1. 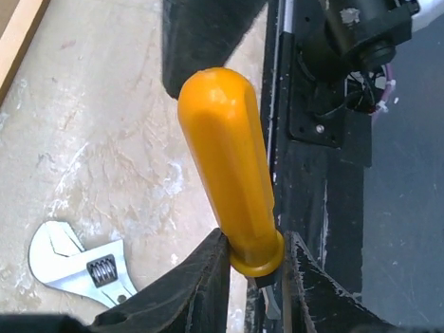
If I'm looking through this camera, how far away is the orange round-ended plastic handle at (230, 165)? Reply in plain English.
Around 0.094 m.
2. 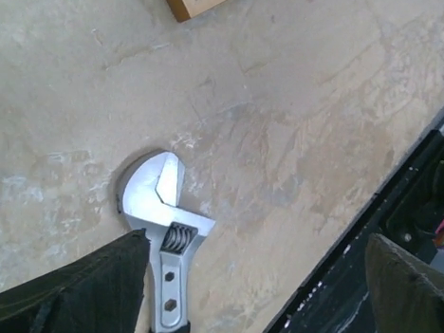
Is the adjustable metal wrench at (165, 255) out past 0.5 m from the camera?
no
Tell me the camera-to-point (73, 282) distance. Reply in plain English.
It's roughly 0.099 m from the lens.
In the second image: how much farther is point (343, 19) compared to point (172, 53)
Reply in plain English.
by 0.063 m
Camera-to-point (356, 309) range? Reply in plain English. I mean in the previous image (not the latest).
About 0.077 m from the camera.
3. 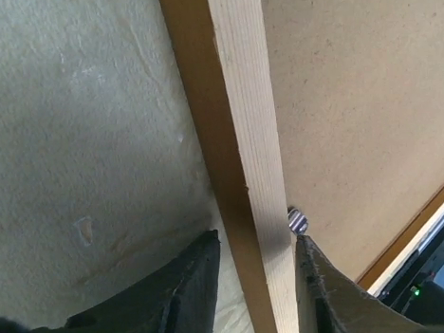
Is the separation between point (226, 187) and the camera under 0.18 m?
yes
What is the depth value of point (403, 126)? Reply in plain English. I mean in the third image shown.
Its depth is about 0.207 m.
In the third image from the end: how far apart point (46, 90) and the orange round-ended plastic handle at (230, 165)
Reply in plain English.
That's roughly 0.321 m.
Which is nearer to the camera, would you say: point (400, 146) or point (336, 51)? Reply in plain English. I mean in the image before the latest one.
Point (336, 51), it seems.
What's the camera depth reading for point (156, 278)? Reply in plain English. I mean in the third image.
Looks like 0.100 m.
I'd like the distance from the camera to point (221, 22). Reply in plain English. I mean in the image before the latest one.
0.277 m from the camera.
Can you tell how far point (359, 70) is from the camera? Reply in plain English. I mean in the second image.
Around 0.345 m.
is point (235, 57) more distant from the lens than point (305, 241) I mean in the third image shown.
no
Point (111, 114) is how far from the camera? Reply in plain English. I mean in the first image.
0.383 m.
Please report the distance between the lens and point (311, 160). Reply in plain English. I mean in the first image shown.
The depth is 0.436 m.
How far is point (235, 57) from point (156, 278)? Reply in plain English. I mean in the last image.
Somewhere around 0.056 m.
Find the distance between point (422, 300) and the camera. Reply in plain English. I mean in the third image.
Roughly 0.367 m.
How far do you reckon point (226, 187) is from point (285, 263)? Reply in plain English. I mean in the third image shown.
Looks like 0.048 m.
